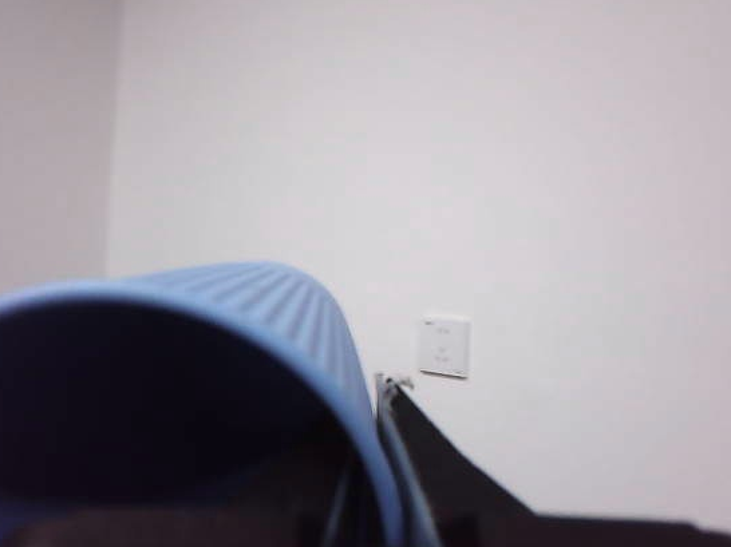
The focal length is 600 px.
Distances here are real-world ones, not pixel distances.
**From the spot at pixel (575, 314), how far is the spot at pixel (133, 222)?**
34.0 inches.

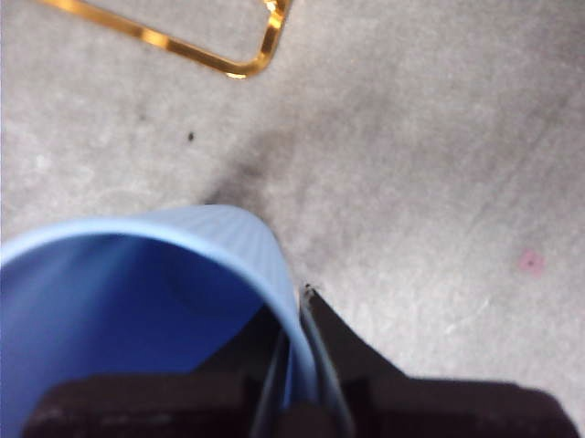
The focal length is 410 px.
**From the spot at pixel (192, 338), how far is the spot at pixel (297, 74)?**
4.8 inches.

